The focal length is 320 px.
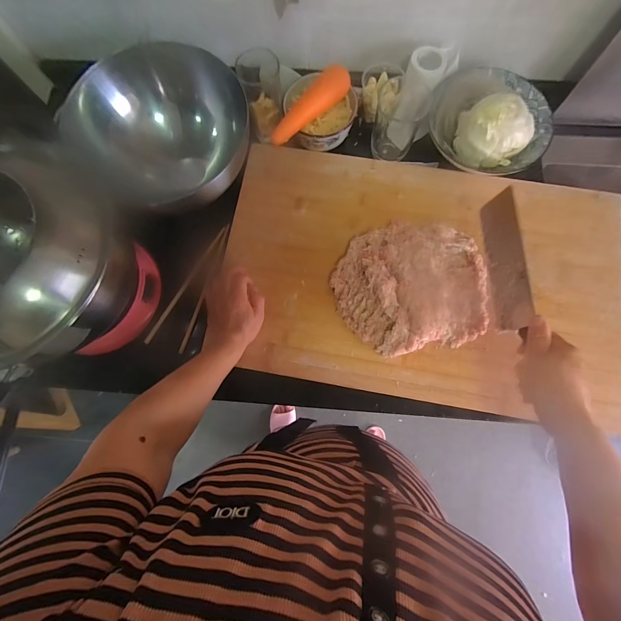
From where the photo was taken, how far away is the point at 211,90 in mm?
468

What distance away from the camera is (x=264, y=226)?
52.8 cm

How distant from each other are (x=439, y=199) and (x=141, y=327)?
21.19 inches

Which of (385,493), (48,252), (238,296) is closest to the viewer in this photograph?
(385,493)

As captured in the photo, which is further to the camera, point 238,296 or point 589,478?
point 238,296

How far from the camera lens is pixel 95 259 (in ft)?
1.129

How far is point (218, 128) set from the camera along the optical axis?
0.516 meters

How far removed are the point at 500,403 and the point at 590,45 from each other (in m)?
0.595

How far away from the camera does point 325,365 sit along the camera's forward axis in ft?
1.622

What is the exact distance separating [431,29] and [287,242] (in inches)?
15.84

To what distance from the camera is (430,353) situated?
1.618 feet

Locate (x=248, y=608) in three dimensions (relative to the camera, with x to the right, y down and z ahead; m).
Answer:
(-0.031, 0.148, 0.156)

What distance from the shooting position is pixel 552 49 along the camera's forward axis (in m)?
0.522

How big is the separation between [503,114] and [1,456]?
1.660 meters

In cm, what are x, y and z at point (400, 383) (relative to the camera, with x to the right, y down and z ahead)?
(14.0, 11.4, 48.8)

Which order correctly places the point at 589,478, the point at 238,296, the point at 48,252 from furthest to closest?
the point at 238,296, the point at 48,252, the point at 589,478

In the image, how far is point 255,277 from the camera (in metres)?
0.507

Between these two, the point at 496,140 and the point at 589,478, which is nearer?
the point at 589,478

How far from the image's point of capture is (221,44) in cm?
52.8

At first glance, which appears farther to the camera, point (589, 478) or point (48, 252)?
point (48, 252)

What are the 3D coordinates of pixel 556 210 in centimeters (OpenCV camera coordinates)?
(40.3, -16.4, 51.6)

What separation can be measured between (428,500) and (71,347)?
0.460 m

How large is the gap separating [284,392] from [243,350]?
0.094 m
